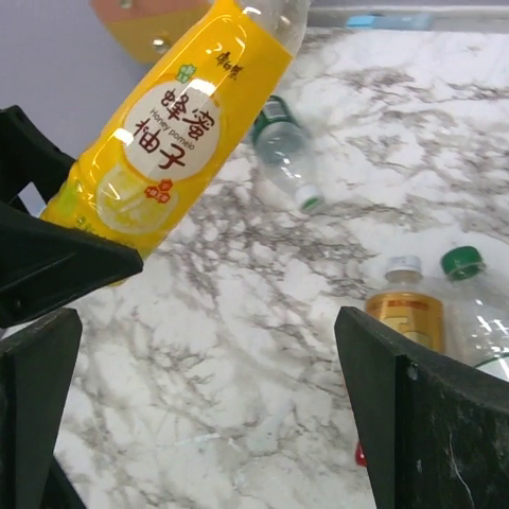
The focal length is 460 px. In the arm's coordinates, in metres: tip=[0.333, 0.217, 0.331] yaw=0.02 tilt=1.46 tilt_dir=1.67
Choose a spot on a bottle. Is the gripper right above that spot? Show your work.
Bottle: at (280, 140)
Going straight down, the gripper lands at: (425, 449)
Offset right in the picture ≈ -0.077 m
Offset up in the picture ≈ 0.349 m
Picture right, in the arm's axes = (cos(yaw), sin(yaw)) = (cos(0.02), sin(0.02)) = (1.000, 0.020)
Picture up, in the arm's axes = (-sin(yaw), cos(yaw)) = (-0.020, 1.000)
Move = offset right × picture right + offset up × picture up = -0.077 × (1.000, 0.020) + 0.349 × (-0.020, 1.000) = (-0.084, 0.347) m
Target = tip + move = (0.333, 0.217) + (-0.084, 0.347) = (0.249, 0.564) m
Length of the move = √((-0.084)² + 0.347²) = 0.357 m
Lined up (within 0.02 m)? 0.357 ≥ 0.02, so no
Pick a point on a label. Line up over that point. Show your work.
Label: at (142, 174)
Going straight down, the gripper lands at: (425, 449)
Offset right in the picture ≈ -0.052 m
Offset up in the picture ≈ 0.098 m
Picture right, in the arm's axes = (cos(yaw), sin(yaw)) = (cos(0.02), sin(0.02)) = (1.000, 0.020)
Picture up, in the arm's axes = (-sin(yaw), cos(yaw)) = (-0.020, 1.000)
Move = offset right × picture right + offset up × picture up = -0.052 × (1.000, 0.020) + 0.098 × (-0.020, 1.000) = (-0.054, 0.097) m
Target = tip + move = (0.333, 0.217) + (-0.054, 0.097) = (0.279, 0.314) m
Length of the move = √((-0.054)² + 0.097²) = 0.111 m
Lined up to begin with (within 0.02 m)? 0.111 ≥ 0.02, so no
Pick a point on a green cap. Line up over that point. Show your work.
Green cap: at (461, 262)
Going straight down, the gripper lands at: (425, 449)
Offset right in the picture ≈ 0.070 m
Offset up in the picture ≈ 0.132 m
Picture right, in the arm's axes = (cos(yaw), sin(yaw)) = (cos(0.02), sin(0.02)) = (1.000, 0.020)
Picture up, in the arm's axes = (-sin(yaw), cos(yaw)) = (-0.020, 1.000)
Move = offset right × picture right + offset up × picture up = 0.070 × (1.000, 0.020) + 0.132 × (-0.020, 1.000) = (0.067, 0.133) m
Target = tip + move = (0.333, 0.217) + (0.067, 0.133) = (0.400, 0.350) m
Length of the move = √(0.067² + 0.133²) = 0.149 m
Lined up to begin with (within 0.02 m)? 0.149 ≥ 0.02, so no
